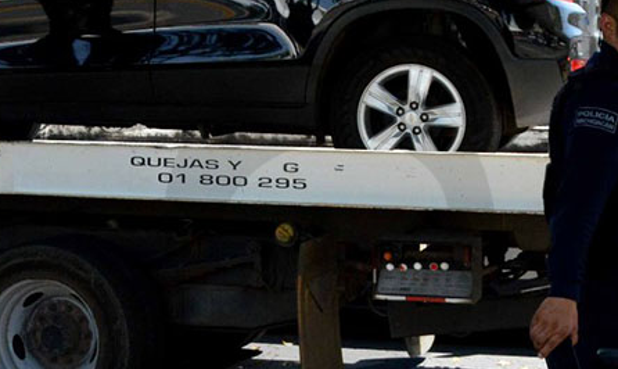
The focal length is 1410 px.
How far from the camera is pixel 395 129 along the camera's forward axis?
19.4 feet

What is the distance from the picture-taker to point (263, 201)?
5778 mm

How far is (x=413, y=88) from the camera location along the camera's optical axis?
19.3 feet

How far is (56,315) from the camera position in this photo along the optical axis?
636 cm

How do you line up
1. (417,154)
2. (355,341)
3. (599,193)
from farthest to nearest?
1. (355,341)
2. (417,154)
3. (599,193)

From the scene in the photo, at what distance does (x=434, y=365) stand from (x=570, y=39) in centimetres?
286

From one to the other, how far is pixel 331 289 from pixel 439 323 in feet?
1.59

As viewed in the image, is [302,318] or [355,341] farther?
[355,341]

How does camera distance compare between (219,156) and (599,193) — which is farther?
(219,156)

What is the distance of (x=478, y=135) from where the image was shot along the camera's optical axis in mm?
5794

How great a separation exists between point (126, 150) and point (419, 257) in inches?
52.1

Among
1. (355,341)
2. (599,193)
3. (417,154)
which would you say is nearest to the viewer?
(599,193)

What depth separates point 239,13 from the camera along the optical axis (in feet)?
20.0

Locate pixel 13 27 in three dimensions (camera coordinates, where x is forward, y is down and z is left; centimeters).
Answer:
(647, -73, 137)

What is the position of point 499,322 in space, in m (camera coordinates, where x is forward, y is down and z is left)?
(5.97, 0.58, -0.80)

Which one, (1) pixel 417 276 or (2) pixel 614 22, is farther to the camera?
(1) pixel 417 276

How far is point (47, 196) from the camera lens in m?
6.22

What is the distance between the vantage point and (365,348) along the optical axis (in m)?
8.28

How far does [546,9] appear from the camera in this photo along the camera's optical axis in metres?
5.72

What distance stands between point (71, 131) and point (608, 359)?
464cm

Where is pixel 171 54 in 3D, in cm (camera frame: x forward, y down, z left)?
(618, -57, 61)

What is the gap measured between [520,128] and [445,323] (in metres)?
0.88

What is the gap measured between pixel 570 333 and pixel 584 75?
2.34ft
